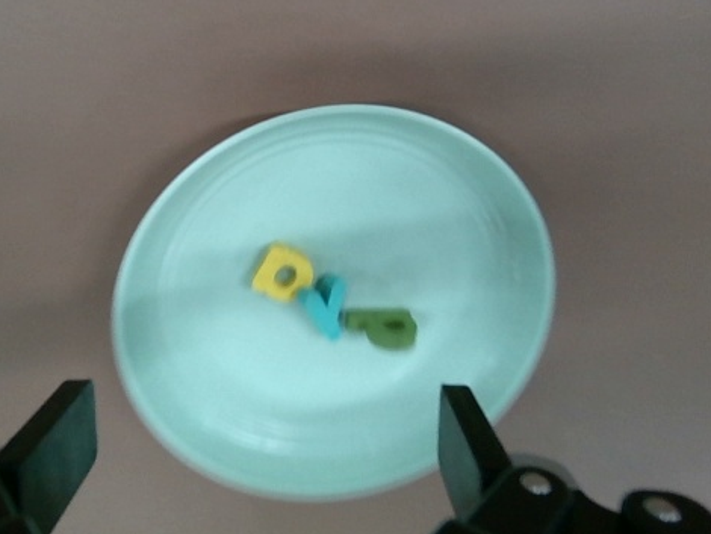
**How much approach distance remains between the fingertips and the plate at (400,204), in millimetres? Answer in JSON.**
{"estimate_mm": 111}

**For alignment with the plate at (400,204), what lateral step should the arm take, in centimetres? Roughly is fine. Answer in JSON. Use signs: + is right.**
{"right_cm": 5}

